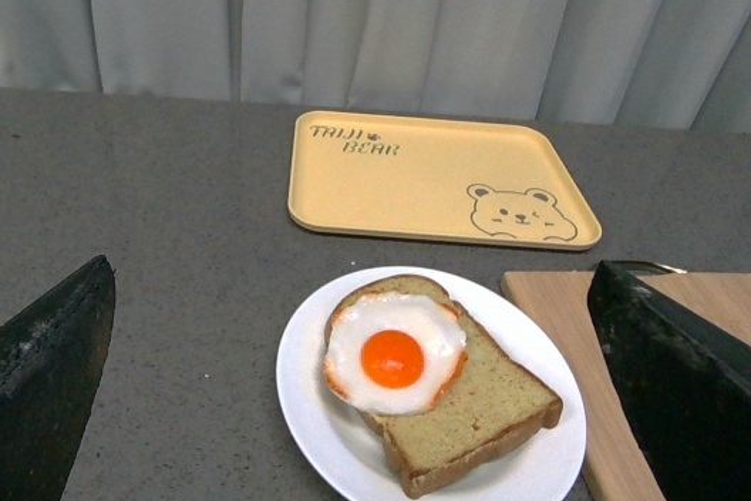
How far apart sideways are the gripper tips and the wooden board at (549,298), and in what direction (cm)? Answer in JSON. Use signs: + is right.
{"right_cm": 20.2}
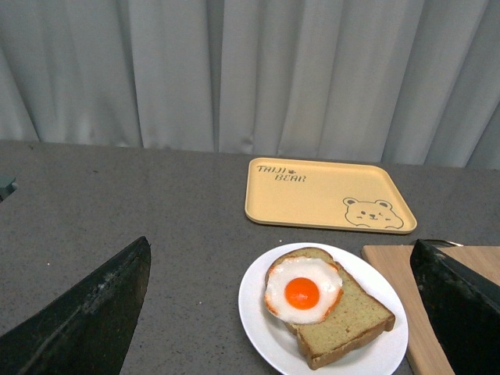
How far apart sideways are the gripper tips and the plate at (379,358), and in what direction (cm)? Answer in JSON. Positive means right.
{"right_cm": 12.9}
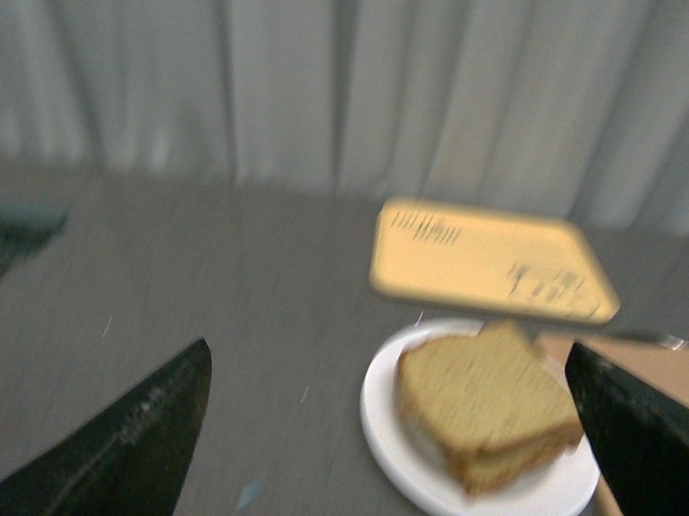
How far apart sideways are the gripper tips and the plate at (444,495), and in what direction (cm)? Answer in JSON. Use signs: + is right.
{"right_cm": 6.4}
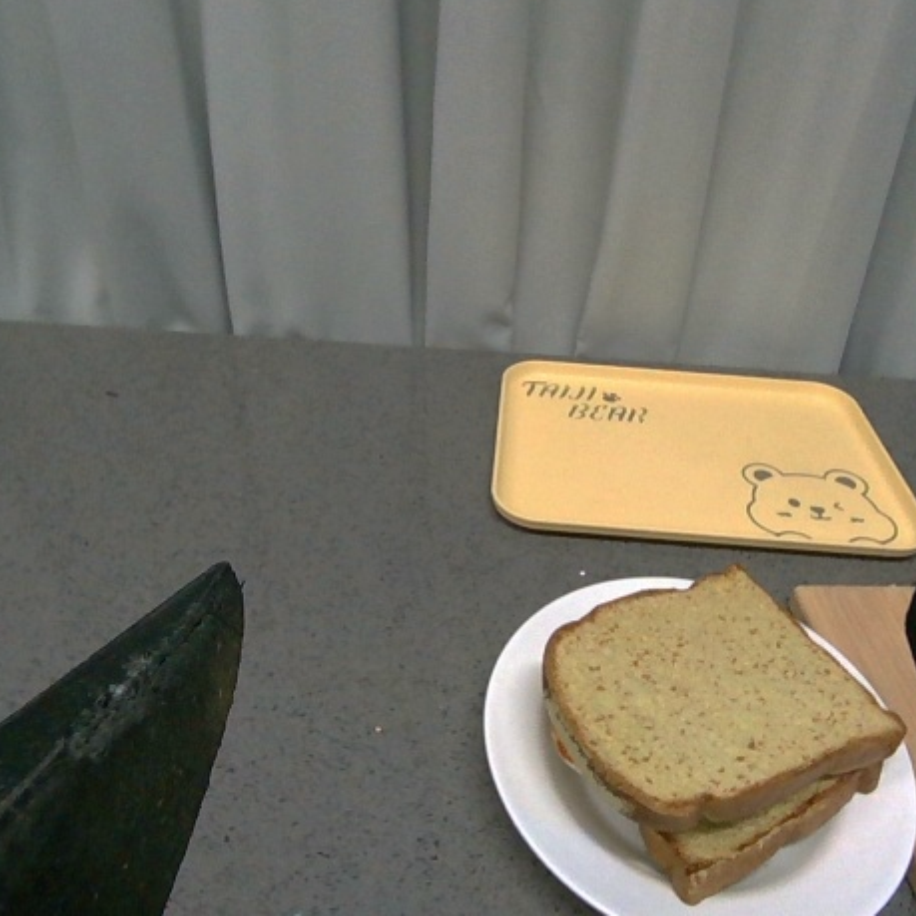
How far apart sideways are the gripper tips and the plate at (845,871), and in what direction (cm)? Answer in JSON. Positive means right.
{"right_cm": 13.7}
